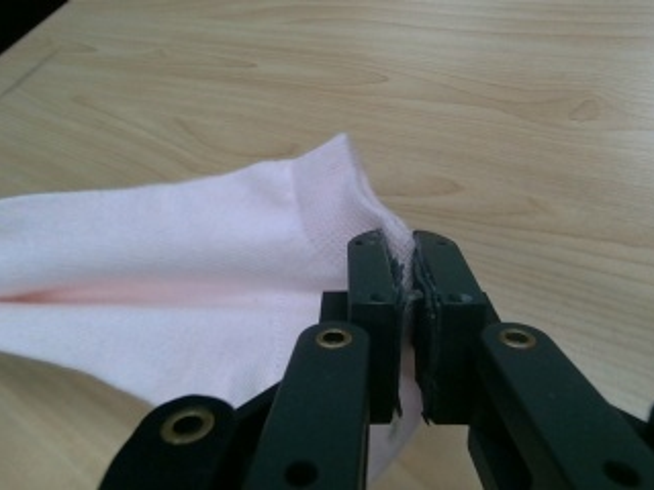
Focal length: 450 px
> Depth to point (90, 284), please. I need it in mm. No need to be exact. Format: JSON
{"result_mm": 139}
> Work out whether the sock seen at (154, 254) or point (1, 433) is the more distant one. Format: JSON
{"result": "point (1, 433)"}
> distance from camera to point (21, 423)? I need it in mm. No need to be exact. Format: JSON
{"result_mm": 195}
